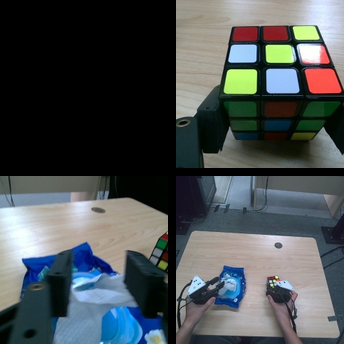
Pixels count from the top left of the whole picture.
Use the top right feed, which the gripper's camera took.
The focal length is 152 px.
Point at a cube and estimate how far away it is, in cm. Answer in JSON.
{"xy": [279, 57], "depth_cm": 7.1}
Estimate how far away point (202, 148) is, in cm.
6.6
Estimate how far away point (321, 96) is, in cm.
6.0
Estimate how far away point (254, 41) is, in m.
0.08
